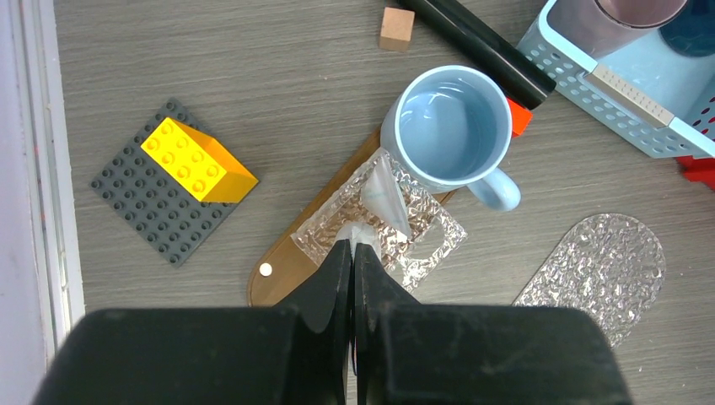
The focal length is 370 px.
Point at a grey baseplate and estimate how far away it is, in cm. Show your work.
Location: (174, 221)
Opposite edges: (129, 140), (219, 225)
Apparent size = √((219 − 129)² + (225 − 140)²) = 124 px
Real size ≈ 12.9 cm
Distance = focal length × real size / apparent size = 370 × 12.9 / 124 = 38.5 cm
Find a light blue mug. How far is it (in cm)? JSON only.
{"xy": [445, 131], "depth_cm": 35.8}
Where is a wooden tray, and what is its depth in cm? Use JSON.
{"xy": [293, 267], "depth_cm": 36.1}
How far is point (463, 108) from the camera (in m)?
0.346
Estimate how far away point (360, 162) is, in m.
0.371
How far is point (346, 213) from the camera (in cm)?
28.2
